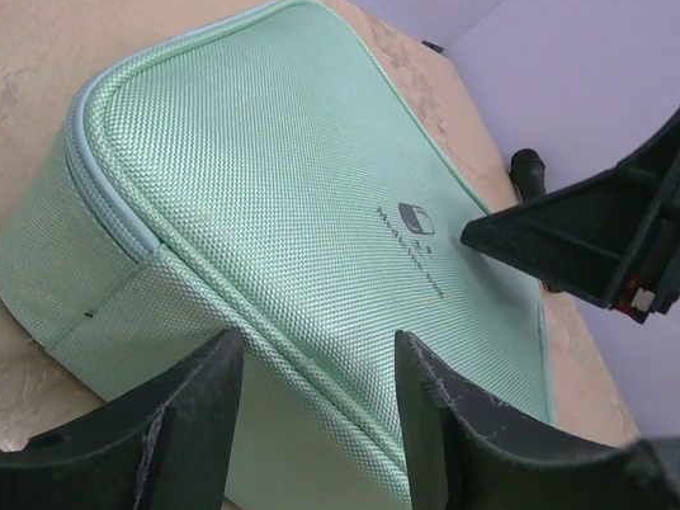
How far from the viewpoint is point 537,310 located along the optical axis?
1.015 feet

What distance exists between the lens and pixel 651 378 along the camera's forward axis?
66.4 centimetres

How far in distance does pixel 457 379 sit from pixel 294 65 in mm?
172

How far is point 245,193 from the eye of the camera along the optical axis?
0.162 meters

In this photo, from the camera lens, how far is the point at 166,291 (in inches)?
5.61

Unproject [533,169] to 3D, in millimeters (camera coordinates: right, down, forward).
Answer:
(279, -124, 711)

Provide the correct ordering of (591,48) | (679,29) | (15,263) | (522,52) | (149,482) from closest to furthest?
1. (149,482)
2. (15,263)
3. (679,29)
4. (591,48)
5. (522,52)

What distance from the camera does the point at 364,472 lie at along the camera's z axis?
0.524 feet

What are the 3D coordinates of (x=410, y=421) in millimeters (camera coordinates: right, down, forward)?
(17, 39, 115)

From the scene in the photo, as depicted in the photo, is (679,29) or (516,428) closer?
(516,428)

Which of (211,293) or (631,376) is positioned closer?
(211,293)

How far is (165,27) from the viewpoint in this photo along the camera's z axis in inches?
12.87

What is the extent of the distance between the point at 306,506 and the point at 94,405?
9.2cm

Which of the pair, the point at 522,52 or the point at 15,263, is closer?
the point at 15,263

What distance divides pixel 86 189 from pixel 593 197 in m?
0.216

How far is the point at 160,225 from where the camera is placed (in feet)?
0.455

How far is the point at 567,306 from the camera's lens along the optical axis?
667 mm

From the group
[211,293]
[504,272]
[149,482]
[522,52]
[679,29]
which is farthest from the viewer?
[522,52]

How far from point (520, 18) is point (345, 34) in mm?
595

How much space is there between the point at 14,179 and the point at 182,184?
0.366ft

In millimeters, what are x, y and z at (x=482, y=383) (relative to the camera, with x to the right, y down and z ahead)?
(63, 57, 218)

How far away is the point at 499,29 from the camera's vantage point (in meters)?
0.779

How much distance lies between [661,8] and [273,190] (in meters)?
0.723
